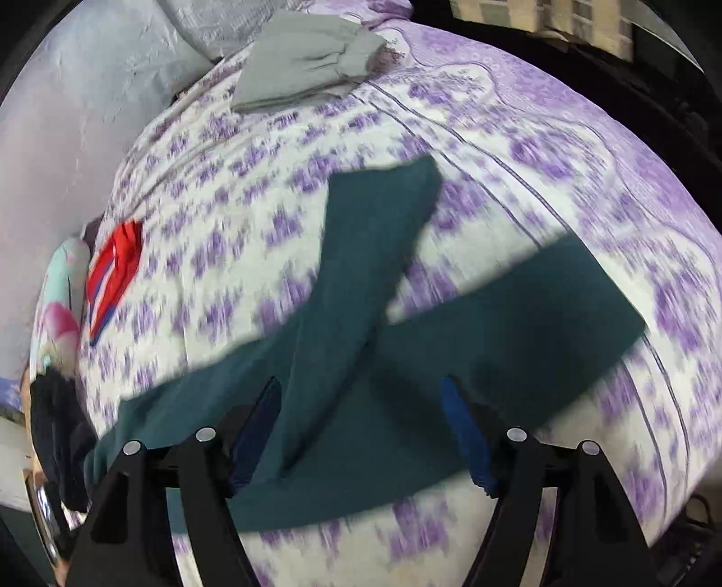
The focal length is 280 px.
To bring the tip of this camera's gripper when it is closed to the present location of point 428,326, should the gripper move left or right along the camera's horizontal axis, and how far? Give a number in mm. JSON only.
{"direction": "right", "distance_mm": 44}

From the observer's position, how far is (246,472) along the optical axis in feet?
0.229

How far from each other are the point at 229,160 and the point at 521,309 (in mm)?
447

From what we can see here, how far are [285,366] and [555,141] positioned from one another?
33.5cm

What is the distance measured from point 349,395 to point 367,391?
13 mm

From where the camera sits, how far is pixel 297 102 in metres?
0.357

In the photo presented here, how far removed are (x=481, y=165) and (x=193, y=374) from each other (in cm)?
34.3

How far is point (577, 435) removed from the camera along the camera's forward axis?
0.121m

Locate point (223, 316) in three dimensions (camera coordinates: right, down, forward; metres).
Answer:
(-0.135, 0.009, 0.249)

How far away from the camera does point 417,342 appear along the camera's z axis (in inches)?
7.15

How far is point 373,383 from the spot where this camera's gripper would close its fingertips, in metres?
0.053

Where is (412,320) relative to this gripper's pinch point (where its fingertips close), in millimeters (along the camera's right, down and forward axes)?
(34, -27, 59)

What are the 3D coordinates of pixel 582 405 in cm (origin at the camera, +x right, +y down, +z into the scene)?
(14.1, 6.3, 12.7)

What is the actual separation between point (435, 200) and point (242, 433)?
0.711 feet

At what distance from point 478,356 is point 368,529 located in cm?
13.9

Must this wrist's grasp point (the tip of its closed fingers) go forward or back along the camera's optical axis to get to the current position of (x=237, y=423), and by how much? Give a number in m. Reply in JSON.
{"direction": "back", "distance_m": 0.052}

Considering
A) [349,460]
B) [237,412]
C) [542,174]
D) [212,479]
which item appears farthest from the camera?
[542,174]

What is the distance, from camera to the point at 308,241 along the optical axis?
0.247 m

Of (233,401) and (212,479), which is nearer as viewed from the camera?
(212,479)

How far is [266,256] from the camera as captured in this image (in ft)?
0.847

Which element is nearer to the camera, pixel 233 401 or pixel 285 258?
pixel 233 401

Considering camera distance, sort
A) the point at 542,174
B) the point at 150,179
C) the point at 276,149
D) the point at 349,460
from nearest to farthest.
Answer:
the point at 349,460, the point at 542,174, the point at 276,149, the point at 150,179

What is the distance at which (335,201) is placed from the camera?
0.254 meters

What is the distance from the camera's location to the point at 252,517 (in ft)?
0.546

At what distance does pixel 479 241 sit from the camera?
192 millimetres

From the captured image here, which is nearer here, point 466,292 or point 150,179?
point 466,292

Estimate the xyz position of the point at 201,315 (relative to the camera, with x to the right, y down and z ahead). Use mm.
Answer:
(-170, 10, 260)
